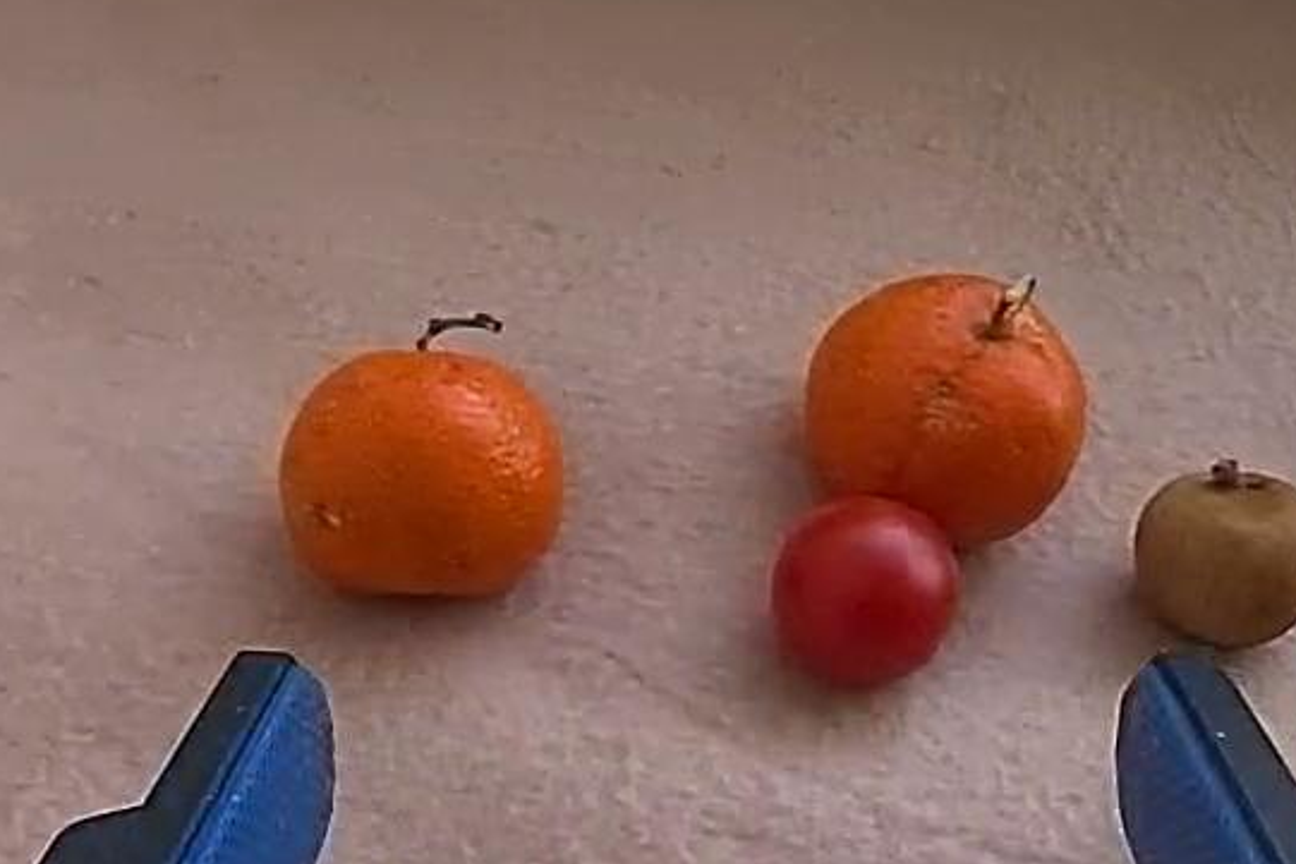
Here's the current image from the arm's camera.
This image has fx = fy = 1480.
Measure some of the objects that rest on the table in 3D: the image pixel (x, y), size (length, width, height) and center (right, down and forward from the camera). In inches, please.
- red cherry tomato: [863, 592]; [0.9, 0.8, 0.6]; [1.1, 0.9, 7.7] in

